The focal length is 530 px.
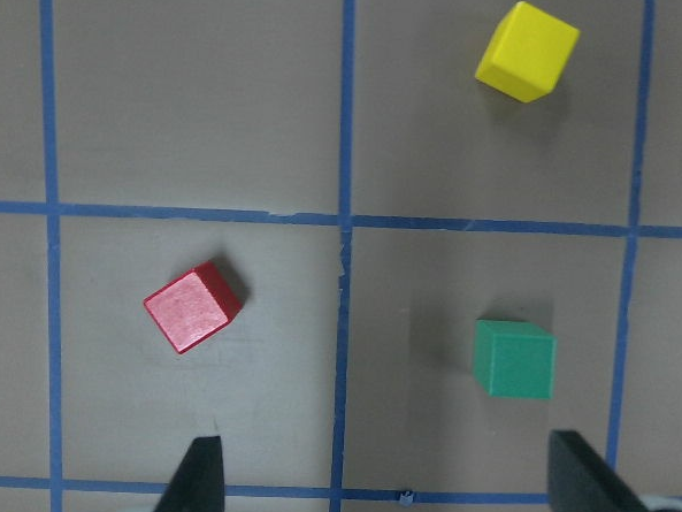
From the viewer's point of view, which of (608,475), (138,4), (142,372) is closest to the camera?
(608,475)

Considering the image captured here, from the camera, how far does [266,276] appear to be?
1.474 feet

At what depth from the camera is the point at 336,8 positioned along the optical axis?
1.401 feet

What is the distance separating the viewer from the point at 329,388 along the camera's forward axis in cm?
46.0

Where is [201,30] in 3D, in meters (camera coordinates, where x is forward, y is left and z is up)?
(0.426, 0.111, 0.181)

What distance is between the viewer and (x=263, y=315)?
45.3 centimetres

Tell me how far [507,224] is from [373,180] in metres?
0.119

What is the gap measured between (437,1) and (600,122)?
6.58 inches

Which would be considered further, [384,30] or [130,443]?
[130,443]

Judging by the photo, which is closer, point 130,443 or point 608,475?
point 608,475

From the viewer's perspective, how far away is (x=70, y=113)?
1.412ft

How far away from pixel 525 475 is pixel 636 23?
394 millimetres

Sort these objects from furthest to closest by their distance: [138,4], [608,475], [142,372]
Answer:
[142,372]
[138,4]
[608,475]

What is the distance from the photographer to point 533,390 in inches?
16.21

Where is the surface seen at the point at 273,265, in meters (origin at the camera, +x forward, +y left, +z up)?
(0.448, 0.057, -0.008)

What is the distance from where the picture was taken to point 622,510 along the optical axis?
0.359 feet

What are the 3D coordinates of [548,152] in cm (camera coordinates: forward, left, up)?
(44.3, -17.2, 8.6)

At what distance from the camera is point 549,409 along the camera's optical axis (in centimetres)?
46.7

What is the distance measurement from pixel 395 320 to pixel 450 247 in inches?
3.04

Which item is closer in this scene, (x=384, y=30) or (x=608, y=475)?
(x=608, y=475)

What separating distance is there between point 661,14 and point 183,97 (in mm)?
396

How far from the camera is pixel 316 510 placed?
472 mm

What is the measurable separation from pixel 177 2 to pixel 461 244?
30.2 cm
